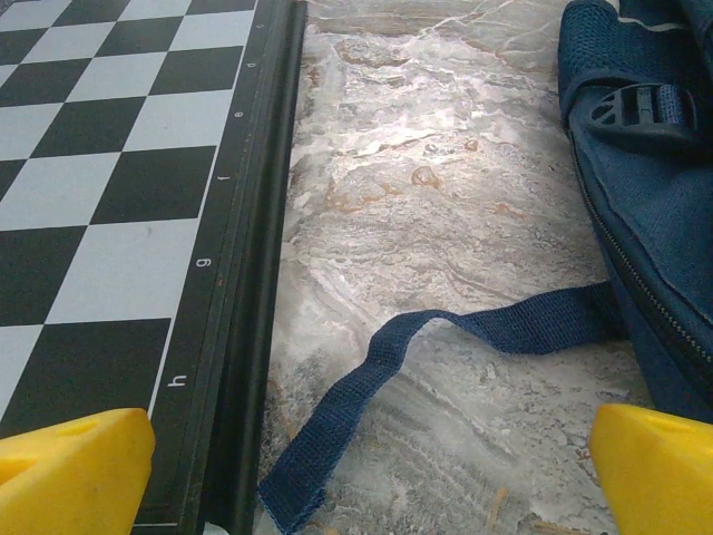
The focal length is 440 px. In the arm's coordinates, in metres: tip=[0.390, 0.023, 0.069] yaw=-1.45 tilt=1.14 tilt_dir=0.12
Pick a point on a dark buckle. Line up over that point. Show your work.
Dark buckle: pixel (642, 117)
Going straight down, the gripper lands at: (364, 486)
Offset right in the image ~ 0.100 m
Offset up in the image ~ 0.108 m
Image right, in the arm's axes = (cos(yaw), sin(yaw)) = (cos(-1.45), sin(-1.45)) = (0.121, -0.993)
Image up, in the arm's axes = (-sin(yaw), cos(yaw)) = (0.993, 0.121)
Move = offset right * image right + offset up * image up = 0.100 * (0.121, -0.993) + 0.108 * (0.993, 0.121) = (0.119, -0.086) m
Target = tip + move = (0.390, 0.023) + (0.119, -0.086) = (0.509, -0.063) m
Length of the move = sqrt(0.119**2 + (-0.086)**2) = 0.147 m
Lined up to begin with (within 0.02 m)? 0.147 >= 0.02, so no
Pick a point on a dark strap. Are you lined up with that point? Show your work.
Dark strap: pixel (558, 320)
Going straight down, the gripper lands at: (364, 486)
Offset right in the image ~ 0.070 m
Offset up in the image ~ 0.052 m
Image right, in the arm's axes = (cos(yaw), sin(yaw)) = (cos(-1.45), sin(-1.45)) = (0.121, -0.993)
Image up, in the arm's axes = (-sin(yaw), cos(yaw)) = (0.993, 0.121)
Move = offset right * image right + offset up * image up = 0.070 * (0.121, -0.993) + 0.052 * (0.993, 0.121) = (0.060, -0.063) m
Target = tip + move = (0.390, 0.023) + (0.060, -0.063) = (0.450, -0.040) m
Length of the move = sqrt(0.060**2 + (-0.063)**2) = 0.087 m
Lined up (within 0.02 m)? 0.087 >= 0.02, so no
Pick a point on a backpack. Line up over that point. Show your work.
Backpack: pixel (635, 83)
Going straight down, the gripper lands at: (364, 486)
Offset right in the image ~ 0.110 m
Offset up in the image ~ 0.136 m
Image right, in the arm's axes = (cos(yaw), sin(yaw)) = (cos(-1.45), sin(-1.45)) = (0.121, -0.993)
Image up, in the arm's axes = (-sin(yaw), cos(yaw)) = (0.993, 0.121)
Move = offset right * image right + offset up * image up = 0.110 * (0.121, -0.993) + 0.136 * (0.993, 0.121) = (0.148, -0.093) m
Target = tip + move = (0.390, 0.023) + (0.148, -0.093) = (0.538, -0.070) m
Length of the move = sqrt(0.148**2 + (-0.093)**2) = 0.175 m
Lined up to begin with (within 0.02 m)? 0.175 >= 0.02, so no
